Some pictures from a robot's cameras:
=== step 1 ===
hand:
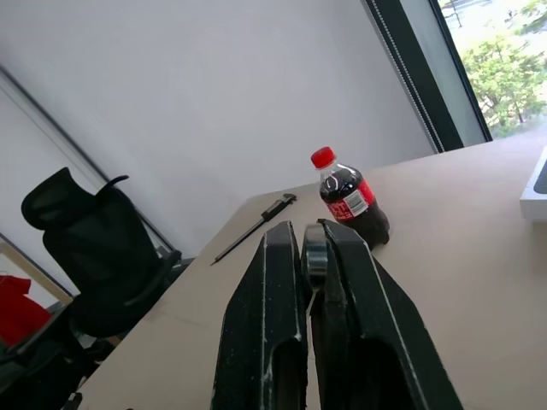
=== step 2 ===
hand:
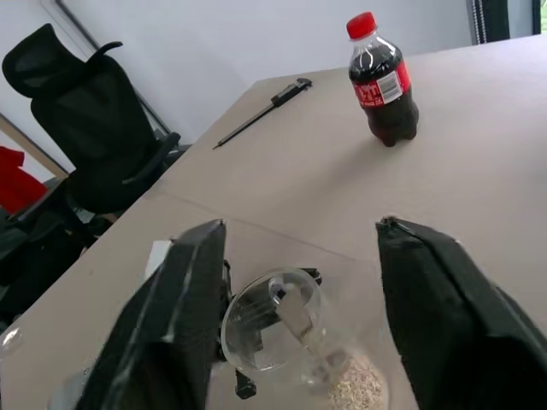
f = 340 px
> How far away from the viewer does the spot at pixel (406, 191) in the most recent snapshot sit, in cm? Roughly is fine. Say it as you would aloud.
Thirty-six centimetres
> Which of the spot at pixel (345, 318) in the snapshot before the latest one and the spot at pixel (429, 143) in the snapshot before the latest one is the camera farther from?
The spot at pixel (429, 143) in the snapshot before the latest one
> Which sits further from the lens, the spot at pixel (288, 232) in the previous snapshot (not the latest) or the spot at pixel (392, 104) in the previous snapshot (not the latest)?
The spot at pixel (392, 104) in the previous snapshot (not the latest)
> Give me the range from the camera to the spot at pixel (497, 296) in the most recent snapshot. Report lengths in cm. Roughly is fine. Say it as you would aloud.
Six centimetres
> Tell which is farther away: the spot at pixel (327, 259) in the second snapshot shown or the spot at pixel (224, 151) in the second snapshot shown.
The spot at pixel (224, 151) in the second snapshot shown
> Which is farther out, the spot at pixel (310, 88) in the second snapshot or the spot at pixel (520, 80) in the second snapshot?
The spot at pixel (310, 88) in the second snapshot
